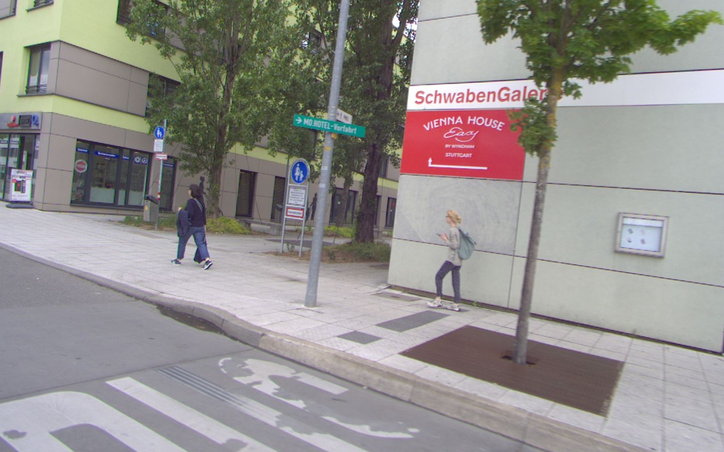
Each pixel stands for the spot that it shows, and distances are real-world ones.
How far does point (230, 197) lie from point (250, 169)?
1892 millimetres

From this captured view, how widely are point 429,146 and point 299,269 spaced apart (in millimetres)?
4135

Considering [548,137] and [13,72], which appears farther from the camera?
[13,72]

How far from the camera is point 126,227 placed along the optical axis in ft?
54.8

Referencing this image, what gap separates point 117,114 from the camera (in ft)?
64.2

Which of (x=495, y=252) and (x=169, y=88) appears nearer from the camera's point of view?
(x=495, y=252)

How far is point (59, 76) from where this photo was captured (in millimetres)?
17726

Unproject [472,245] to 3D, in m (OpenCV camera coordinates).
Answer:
(1.77, 0.31, 7.31)

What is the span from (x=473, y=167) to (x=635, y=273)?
122 inches

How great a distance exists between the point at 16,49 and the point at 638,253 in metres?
23.5

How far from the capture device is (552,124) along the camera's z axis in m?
4.95

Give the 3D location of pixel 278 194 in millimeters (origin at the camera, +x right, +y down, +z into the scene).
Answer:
(-5040, -1844, 28446)

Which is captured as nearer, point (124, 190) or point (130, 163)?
point (130, 163)

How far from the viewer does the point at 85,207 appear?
19.1 meters

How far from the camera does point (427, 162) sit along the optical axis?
8.78m

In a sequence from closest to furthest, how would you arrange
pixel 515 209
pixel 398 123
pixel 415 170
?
pixel 515 209 → pixel 415 170 → pixel 398 123

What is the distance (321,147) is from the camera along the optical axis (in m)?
13.5

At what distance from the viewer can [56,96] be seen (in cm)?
1774

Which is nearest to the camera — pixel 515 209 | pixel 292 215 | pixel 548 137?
pixel 548 137

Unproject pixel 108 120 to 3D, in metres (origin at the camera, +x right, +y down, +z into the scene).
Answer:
(-10.20, -4.10, 19.27)

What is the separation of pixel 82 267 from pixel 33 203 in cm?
1172

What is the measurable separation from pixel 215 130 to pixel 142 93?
4.55 m

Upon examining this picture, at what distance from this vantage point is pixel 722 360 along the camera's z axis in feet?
19.6
